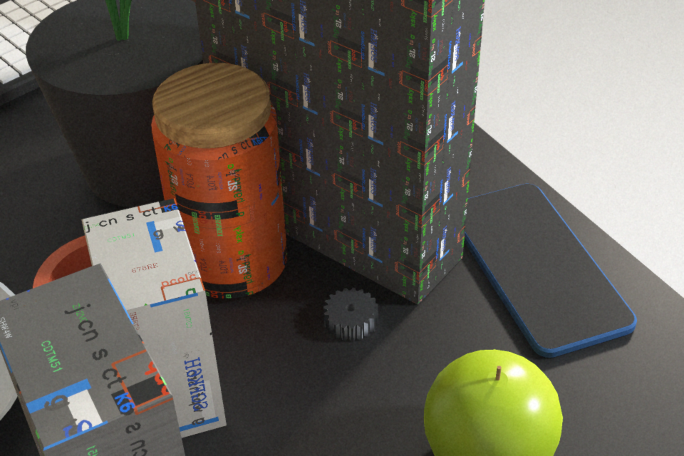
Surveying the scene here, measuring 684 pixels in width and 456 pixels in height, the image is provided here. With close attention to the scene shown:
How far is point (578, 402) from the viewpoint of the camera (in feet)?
2.203

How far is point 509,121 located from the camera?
214.0 cm

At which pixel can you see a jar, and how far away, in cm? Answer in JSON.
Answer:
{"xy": [223, 174], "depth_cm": 65.6}

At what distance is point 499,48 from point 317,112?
5.632ft

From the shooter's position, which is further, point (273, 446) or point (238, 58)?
point (238, 58)

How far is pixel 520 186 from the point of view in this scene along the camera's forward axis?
81.0 cm

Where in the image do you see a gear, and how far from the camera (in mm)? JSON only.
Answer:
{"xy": [350, 314], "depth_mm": 711}

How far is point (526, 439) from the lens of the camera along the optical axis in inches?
22.90

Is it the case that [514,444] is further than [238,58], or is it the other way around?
[238,58]

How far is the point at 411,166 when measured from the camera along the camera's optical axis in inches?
25.74

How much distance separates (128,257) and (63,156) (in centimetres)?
29.4

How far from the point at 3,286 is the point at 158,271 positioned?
17.5 centimetres

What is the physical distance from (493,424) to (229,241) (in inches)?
8.66

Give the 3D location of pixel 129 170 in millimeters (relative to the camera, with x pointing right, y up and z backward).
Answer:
(-157, 42, -778)

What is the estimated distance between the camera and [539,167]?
2034 millimetres

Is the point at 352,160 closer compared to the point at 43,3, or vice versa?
the point at 352,160

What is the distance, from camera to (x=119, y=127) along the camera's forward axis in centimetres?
74.0

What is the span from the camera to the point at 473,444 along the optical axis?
1.914 feet

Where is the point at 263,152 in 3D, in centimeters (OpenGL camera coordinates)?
(-5.0, 4.8, -66.4)
